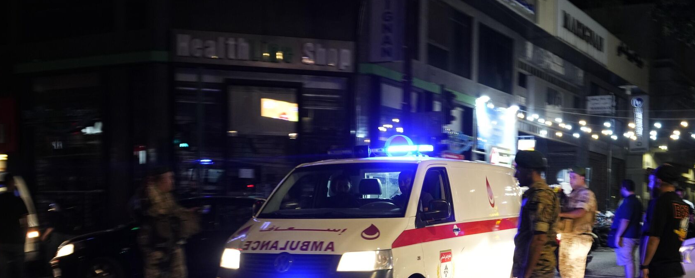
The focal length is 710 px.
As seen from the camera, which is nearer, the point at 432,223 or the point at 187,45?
the point at 432,223

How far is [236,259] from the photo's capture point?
22.5 feet

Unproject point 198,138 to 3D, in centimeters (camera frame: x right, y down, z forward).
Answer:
(-341, -2, 1619)

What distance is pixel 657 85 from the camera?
42972 mm

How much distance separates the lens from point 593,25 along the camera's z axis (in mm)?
29911

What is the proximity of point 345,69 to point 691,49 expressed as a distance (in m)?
40.3

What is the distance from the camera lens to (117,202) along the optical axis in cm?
1615

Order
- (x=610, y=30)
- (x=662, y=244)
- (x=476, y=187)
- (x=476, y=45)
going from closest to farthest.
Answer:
(x=662, y=244) < (x=476, y=187) < (x=476, y=45) < (x=610, y=30)

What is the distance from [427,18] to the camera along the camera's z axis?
2005 cm

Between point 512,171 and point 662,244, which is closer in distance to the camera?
point 662,244

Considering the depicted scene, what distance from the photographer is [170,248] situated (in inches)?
301

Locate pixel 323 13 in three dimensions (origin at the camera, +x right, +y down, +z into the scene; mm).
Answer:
(-576, -3037, 17161)

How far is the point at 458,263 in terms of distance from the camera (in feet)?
24.9

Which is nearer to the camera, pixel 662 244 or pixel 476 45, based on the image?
pixel 662 244

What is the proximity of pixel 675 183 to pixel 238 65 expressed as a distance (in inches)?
457

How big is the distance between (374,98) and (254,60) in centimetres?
314

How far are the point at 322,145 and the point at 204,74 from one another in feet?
10.6

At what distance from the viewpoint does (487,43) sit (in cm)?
2361

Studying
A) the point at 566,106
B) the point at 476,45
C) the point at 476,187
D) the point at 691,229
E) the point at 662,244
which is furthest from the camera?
the point at 566,106

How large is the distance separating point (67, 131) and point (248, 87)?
462 centimetres

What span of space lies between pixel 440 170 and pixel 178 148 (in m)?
9.74

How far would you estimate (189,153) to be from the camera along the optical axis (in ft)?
52.9

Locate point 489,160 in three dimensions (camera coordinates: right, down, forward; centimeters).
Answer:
(486, 72, 2414)
